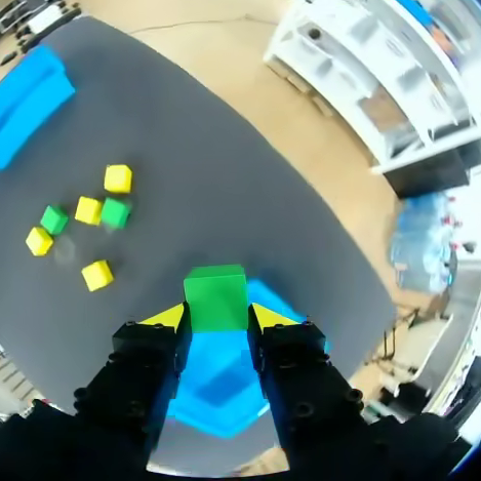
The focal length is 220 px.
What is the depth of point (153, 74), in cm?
30.0
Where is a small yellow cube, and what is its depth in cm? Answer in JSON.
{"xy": [89, 208], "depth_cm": 24.8}
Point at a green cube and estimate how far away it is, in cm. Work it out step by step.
Pixel: (214, 288)
Edge pixels: (185, 300), (246, 296)
Size in pixels = sqrt((246 - 185)^2 + (300 - 296)^2) = 61 px
Physical size ≈ 4.0 cm
Depth = focal length * physical size / size in pixels = 220 * 4.0 / 61 = 14.4 cm
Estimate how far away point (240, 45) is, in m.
1.154
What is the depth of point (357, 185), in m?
1.226
